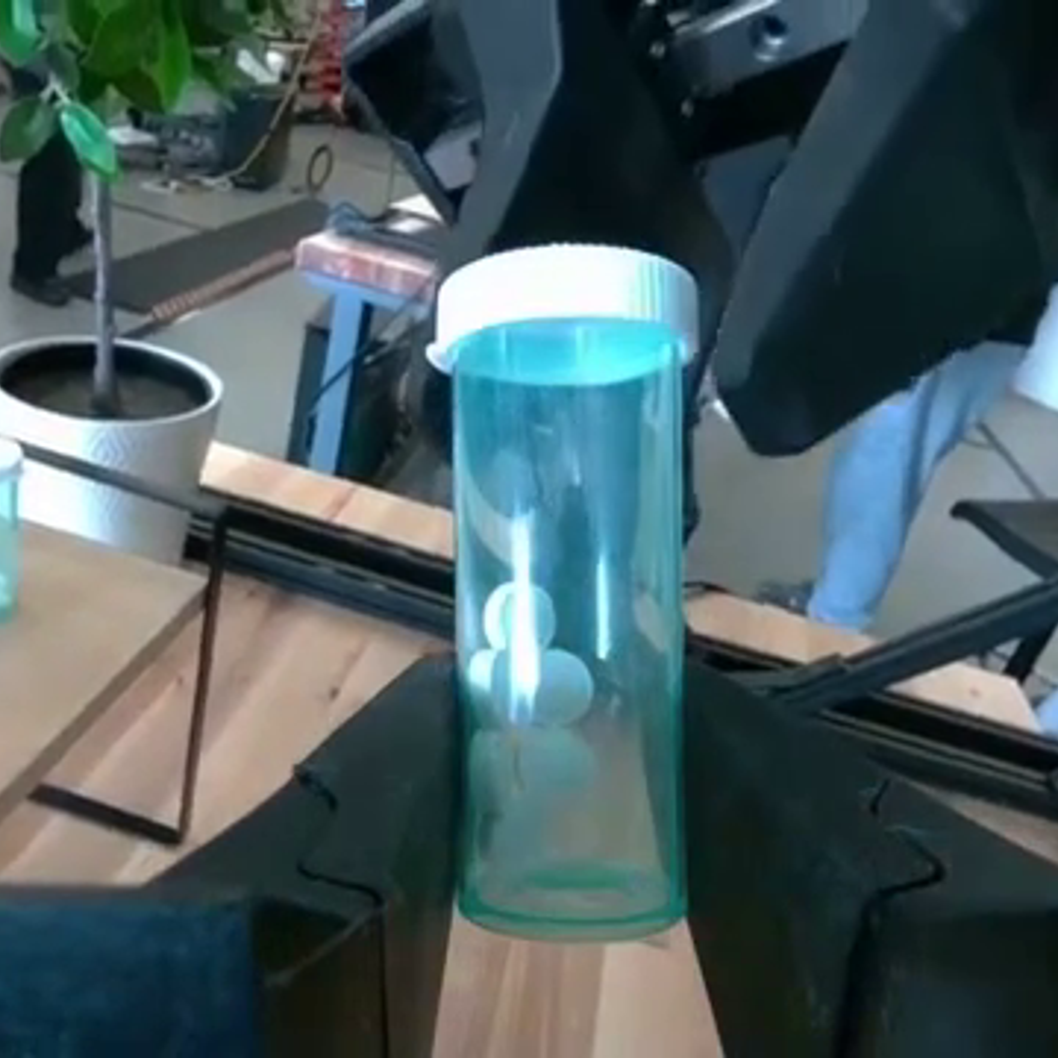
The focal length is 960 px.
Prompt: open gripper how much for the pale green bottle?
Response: 2.2 centimetres

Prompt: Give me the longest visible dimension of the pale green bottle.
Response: 5.9 centimetres

